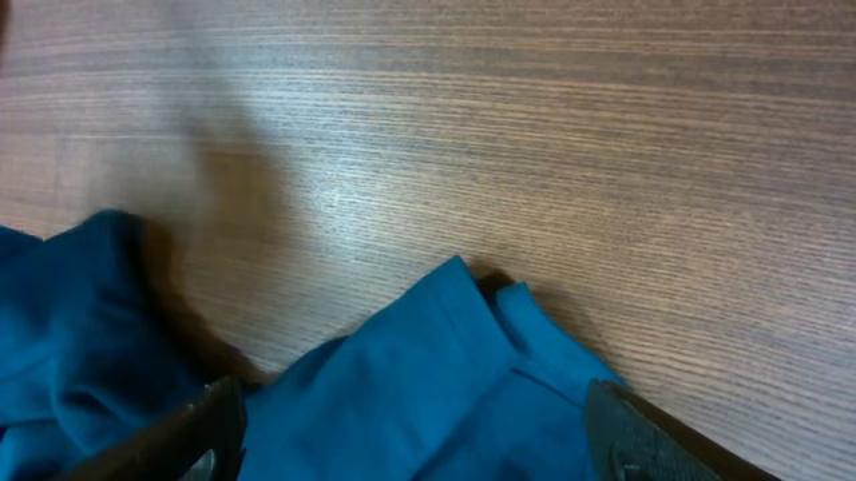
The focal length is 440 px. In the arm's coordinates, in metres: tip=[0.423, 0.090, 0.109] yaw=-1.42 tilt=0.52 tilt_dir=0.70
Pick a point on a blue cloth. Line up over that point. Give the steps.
Blue cloth: at (435, 398)
Spot straight below the gripper: (488, 323)
Gap right in the image ≈ -0.024 m
Gap up in the image ≈ -0.036 m
Image right, in the arm's axes = (cos(yaw), sin(yaw)) = (cos(-1.42), sin(-1.42)) = (0.150, -0.989)
Image up, in the arm's axes = (-sin(yaw), cos(yaw)) = (0.989, 0.150)
Move = gap right × image right + gap up × image up = -0.024 × (0.150, -0.989) + (-0.036) × (0.989, 0.150) = (-0.039, 0.018) m
New position = tip + move = (0.423, 0.090) + (-0.039, 0.018) = (0.384, 0.108) m
Length of the move = √((-0.039)² + 0.018²) = 0.043 m
Lined up before the move (within 0.02 m)? 0.043 ≥ 0.02, so no
